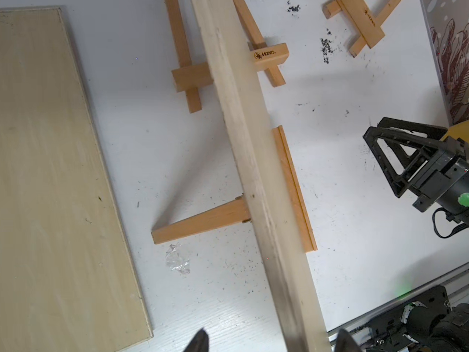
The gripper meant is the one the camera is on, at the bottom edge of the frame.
From where the fingers are now, what move reaches the small wooden easel at [192, 75]? Give all three directions. Measure in centimeters. -> Relative to the jaws and in their own frame, the small wooden easel at [192, 75] is 11.2 cm to the left, 7.7 cm up and 33.3 cm forward.
Left or right: which way must the jaws travel to line up with the plywood board at [30, 299]? -> In this image, the plywood board at [30, 299] sits on the gripper's left.
I need the approach-axis distance from the fingertips to the plywood board at [30, 299]. Measure in centimeters. -> To be level with the plywood board at [30, 299], the gripper must still advance 16.5 cm.
